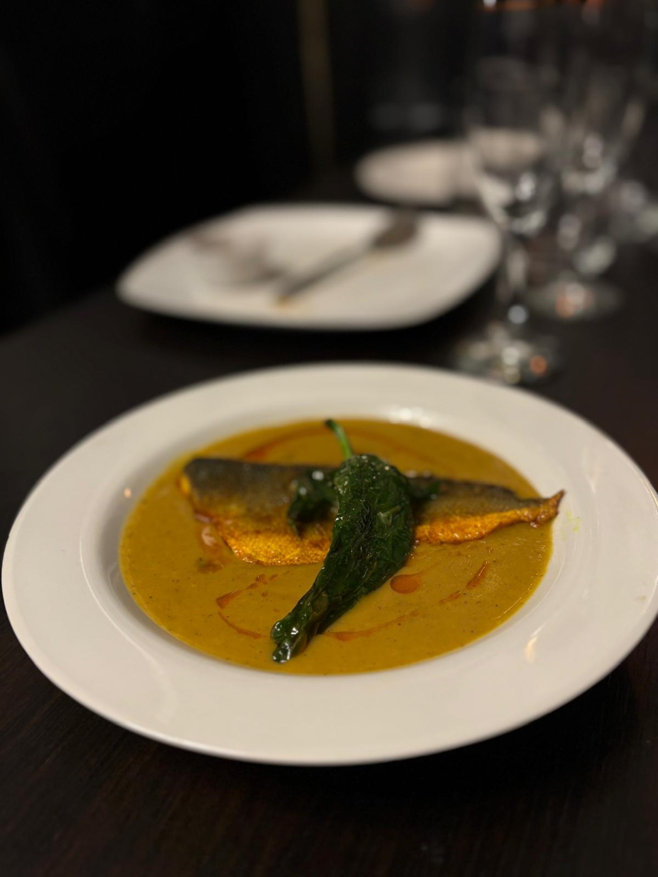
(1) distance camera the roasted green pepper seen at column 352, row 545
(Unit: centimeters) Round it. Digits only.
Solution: 48
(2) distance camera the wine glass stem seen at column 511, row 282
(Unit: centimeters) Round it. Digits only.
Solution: 70
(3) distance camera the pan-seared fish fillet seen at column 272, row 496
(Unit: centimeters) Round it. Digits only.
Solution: 53
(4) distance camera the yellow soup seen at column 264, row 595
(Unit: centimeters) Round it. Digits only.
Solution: 47
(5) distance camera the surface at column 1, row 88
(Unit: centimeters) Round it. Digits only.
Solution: 102
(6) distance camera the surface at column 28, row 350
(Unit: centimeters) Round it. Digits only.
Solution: 73
